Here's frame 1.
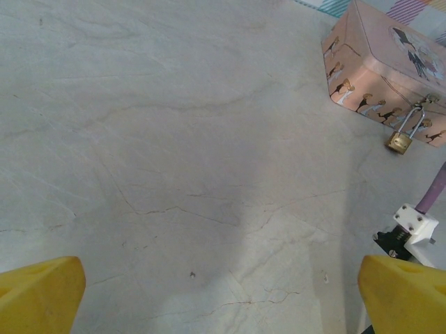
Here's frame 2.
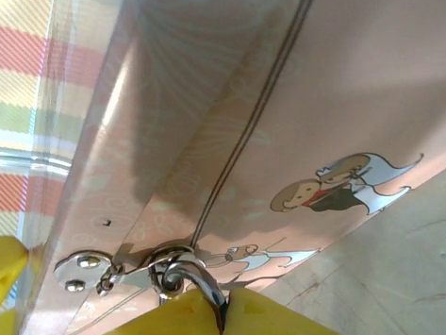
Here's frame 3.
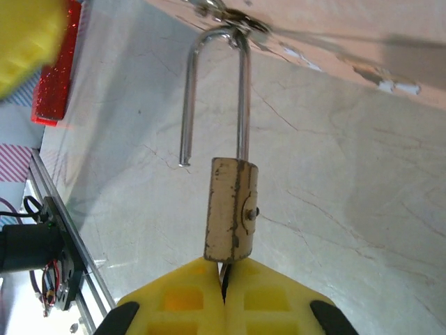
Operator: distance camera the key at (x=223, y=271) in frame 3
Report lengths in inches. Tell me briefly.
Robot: About 3.1 inches.
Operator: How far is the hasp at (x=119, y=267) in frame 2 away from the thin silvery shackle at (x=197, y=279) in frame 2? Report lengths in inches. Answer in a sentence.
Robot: They're about 1.0 inches apart.
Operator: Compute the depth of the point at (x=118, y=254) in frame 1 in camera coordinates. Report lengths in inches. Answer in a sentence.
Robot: The depth is 8.3 inches.
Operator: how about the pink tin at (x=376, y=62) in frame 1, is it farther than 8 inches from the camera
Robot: yes
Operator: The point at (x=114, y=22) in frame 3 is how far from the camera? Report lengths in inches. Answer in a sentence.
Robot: It's 13.3 inches away.
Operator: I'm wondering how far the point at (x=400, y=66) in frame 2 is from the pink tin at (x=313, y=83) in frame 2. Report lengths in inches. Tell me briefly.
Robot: Close to 0.6 inches.
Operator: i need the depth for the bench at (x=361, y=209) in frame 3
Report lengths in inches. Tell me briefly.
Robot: 4.5 inches, roughly.
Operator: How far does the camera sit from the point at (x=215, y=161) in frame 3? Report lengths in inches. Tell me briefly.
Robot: Maybe 2.8 inches.
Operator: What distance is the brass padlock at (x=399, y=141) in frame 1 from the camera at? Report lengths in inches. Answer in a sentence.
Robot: I'd estimate 16.2 inches.
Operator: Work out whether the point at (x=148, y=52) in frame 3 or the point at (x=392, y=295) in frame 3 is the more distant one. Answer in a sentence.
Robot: The point at (x=148, y=52) in frame 3 is further away.
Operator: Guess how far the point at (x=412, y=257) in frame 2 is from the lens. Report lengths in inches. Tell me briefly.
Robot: Around 3.9 inches.
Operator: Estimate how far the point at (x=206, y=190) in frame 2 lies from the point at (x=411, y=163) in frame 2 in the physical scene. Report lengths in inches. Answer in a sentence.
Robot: That's roughly 2.0 inches.
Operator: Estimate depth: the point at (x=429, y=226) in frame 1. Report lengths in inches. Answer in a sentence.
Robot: The point at (x=429, y=226) in frame 1 sits about 7.7 inches away.
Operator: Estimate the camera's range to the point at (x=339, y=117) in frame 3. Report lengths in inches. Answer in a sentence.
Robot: The depth is 4.9 inches.
